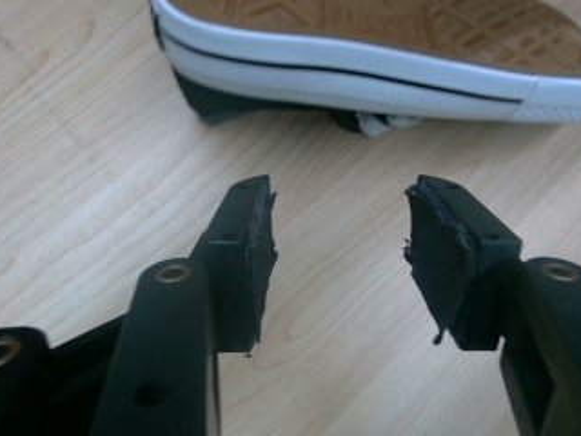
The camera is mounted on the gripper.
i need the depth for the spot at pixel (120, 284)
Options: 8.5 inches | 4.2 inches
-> 8.5 inches
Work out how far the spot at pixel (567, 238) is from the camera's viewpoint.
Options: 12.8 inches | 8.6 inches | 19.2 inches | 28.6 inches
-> 8.6 inches
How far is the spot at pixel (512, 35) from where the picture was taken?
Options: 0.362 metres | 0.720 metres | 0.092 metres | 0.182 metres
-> 0.182 metres
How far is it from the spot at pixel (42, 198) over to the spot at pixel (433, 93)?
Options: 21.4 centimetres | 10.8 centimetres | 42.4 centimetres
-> 21.4 centimetres
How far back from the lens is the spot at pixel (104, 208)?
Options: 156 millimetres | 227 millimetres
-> 227 millimetres
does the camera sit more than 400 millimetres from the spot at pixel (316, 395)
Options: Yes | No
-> No
